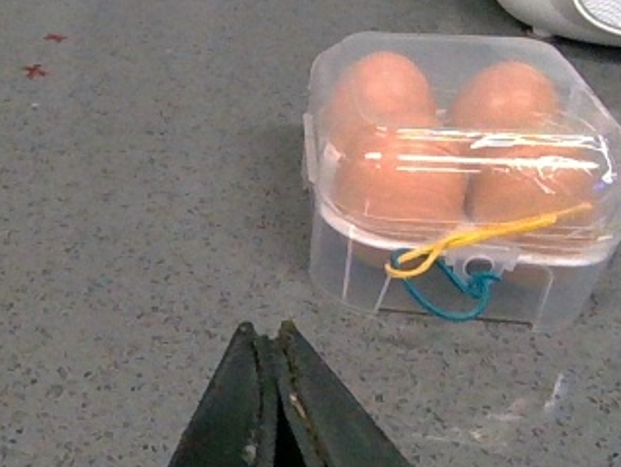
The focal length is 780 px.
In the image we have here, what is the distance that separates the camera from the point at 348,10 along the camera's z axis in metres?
0.524

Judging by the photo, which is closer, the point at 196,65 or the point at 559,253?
the point at 559,253

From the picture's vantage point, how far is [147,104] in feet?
1.229

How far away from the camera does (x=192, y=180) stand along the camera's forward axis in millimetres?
323

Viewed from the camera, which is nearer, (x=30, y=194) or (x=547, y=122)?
(x=547, y=122)

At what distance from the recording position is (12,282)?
254 millimetres

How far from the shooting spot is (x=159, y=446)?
0.212 m

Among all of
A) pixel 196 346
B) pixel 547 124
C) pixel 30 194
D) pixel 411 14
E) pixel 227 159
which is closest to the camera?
pixel 196 346

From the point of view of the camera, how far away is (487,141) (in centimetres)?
25.1

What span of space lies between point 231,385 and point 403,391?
16.6 cm

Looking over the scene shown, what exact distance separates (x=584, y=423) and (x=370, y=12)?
13.63 inches

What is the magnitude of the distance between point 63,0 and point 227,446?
18.30 inches

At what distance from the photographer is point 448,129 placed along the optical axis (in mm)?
253

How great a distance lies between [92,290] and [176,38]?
0.236 metres

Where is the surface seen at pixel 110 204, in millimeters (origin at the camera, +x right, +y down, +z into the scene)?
(-79, -11, 300)

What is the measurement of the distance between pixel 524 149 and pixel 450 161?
23mm

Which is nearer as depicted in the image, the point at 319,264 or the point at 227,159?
the point at 319,264

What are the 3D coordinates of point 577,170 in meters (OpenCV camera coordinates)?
(0.078, -0.019, 0.247)

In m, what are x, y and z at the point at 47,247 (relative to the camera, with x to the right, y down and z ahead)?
(-0.095, 0.005, 0.273)

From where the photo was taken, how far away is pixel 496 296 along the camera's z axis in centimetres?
26.8

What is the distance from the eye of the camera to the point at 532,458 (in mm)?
233

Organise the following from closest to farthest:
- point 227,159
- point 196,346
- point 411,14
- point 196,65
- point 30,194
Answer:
point 196,346 < point 30,194 < point 227,159 < point 196,65 < point 411,14

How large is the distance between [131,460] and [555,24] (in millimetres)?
398
